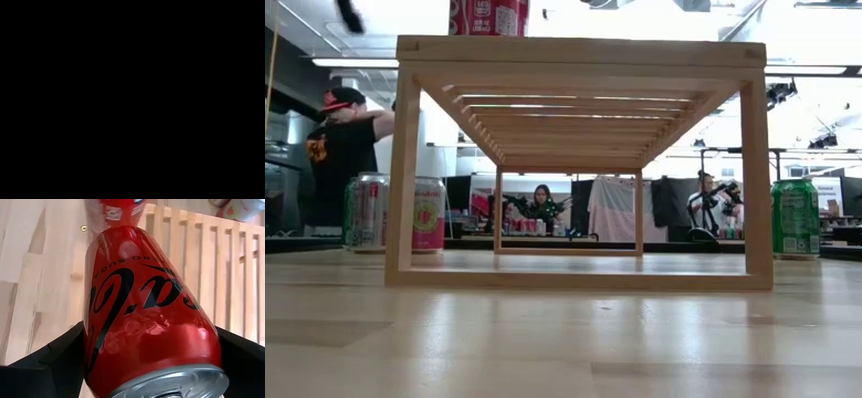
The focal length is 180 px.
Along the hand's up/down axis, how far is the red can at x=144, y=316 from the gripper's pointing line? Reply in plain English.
Looks like 2.6 cm up.
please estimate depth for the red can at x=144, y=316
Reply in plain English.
Around 6.8 cm.
